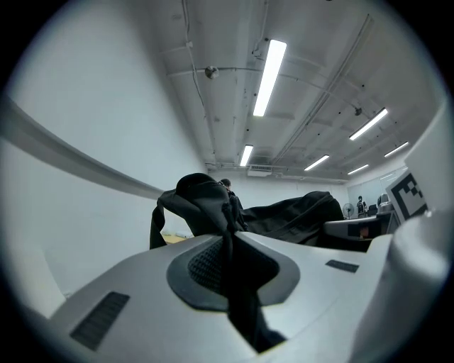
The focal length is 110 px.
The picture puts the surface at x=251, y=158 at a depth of 407 cm.
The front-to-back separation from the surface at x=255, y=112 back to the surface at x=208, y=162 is 238 cm.
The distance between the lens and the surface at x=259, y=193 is 424 cm.
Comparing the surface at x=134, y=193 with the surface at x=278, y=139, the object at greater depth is the surface at x=278, y=139.
